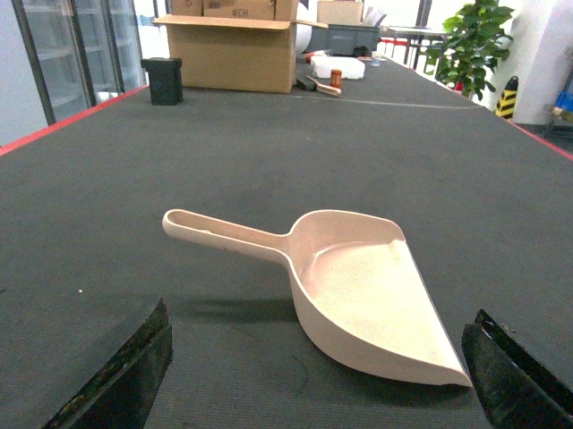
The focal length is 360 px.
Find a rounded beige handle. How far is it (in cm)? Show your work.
Pixel: (185, 225)
Opposite edges: (163, 220), (281, 249)
Apparent size = sqrt((281 - 163)**2 + (249 - 220)**2) = 122 px
Physical size ~ 12.2 cm
Depth = focal length * physical size / apparent size = 360 * 12.2 / 122 = 36.0 cm
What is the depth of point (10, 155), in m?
0.73
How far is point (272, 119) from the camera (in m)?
1.08
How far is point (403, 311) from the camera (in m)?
0.38
